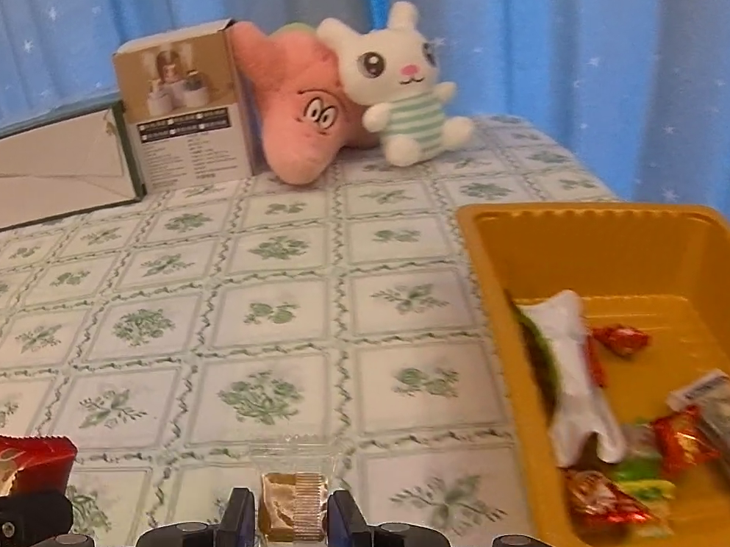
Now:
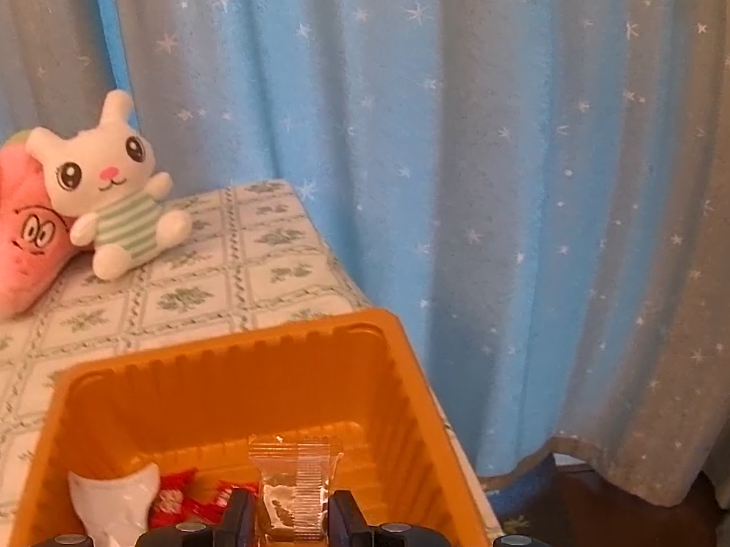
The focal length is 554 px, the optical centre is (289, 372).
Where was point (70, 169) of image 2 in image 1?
[373, 58]
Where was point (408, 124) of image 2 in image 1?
[626, 87]
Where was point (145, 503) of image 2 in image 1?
[580, 317]
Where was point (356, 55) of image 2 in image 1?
[589, 18]
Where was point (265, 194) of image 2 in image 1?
[511, 124]
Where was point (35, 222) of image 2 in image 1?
[319, 105]
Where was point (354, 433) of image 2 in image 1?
[682, 307]
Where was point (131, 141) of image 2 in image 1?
[426, 47]
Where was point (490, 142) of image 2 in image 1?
[695, 115]
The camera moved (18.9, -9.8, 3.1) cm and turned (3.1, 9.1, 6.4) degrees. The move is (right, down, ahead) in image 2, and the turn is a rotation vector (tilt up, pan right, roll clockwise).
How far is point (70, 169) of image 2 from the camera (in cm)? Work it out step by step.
In image 1: (373, 58)
Lens distortion: too large to triangulate
Depth ≈ 49.2 cm
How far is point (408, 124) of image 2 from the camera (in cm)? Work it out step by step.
In image 1: (626, 87)
Lens distortion: too large to triangulate
Depth ≈ 70.3 cm
